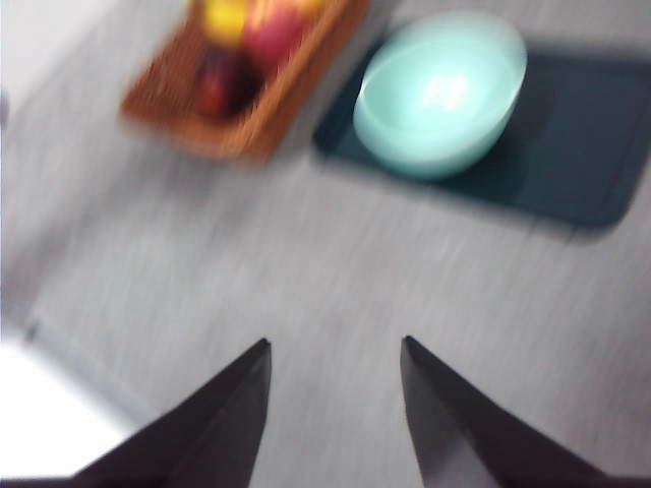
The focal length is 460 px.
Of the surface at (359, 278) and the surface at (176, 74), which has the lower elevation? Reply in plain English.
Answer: It's the surface at (359, 278).
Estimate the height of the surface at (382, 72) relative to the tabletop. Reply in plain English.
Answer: It's 5.4 centimetres up.
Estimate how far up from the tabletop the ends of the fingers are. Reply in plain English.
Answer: I'd estimate 19.6 centimetres.
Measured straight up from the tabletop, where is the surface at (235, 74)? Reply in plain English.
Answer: It's 4.6 centimetres up.
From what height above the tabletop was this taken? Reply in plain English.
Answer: The camera is at 31.1 centimetres.
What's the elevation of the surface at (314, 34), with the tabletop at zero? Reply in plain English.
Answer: Its height is 6.5 centimetres.
